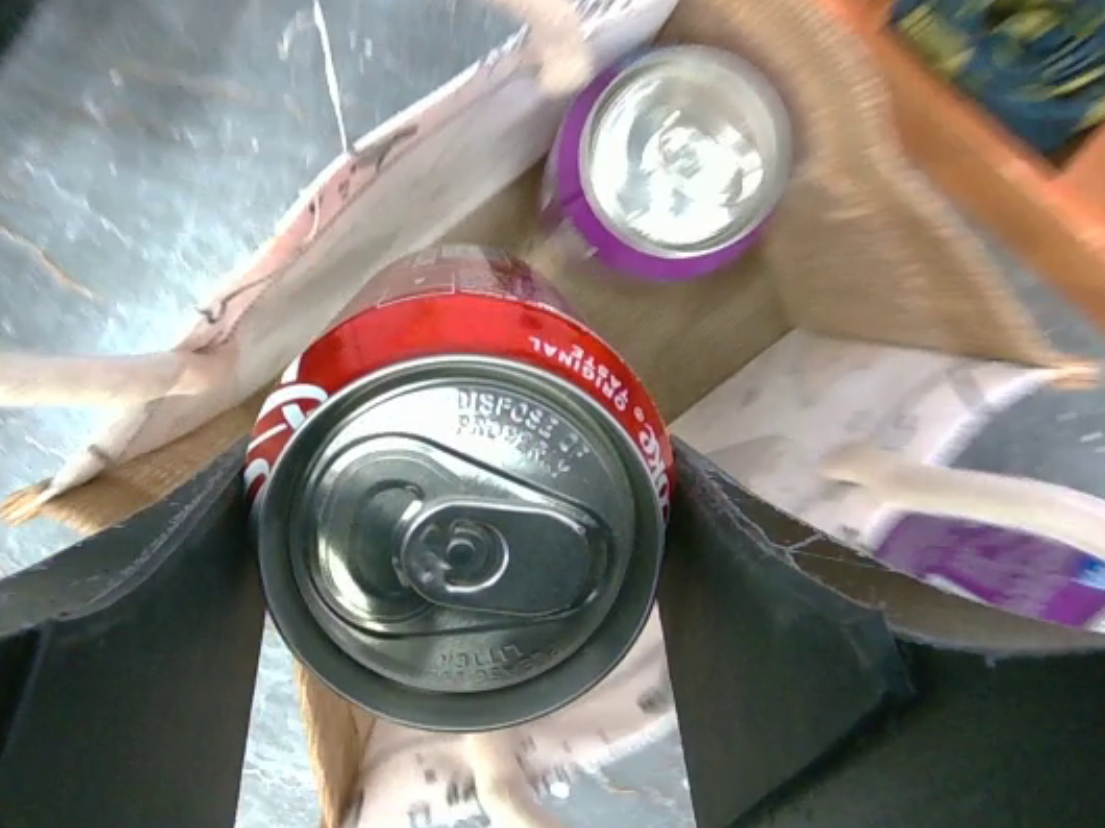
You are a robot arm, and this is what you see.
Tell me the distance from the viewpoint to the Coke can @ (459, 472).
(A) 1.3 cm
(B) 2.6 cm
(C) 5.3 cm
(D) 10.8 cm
D
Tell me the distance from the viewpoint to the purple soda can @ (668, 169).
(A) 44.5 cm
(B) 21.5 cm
B
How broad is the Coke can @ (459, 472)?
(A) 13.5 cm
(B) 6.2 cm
B
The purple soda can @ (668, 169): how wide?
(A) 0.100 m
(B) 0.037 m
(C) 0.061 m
C
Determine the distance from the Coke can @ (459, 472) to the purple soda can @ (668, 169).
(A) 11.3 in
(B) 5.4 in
B
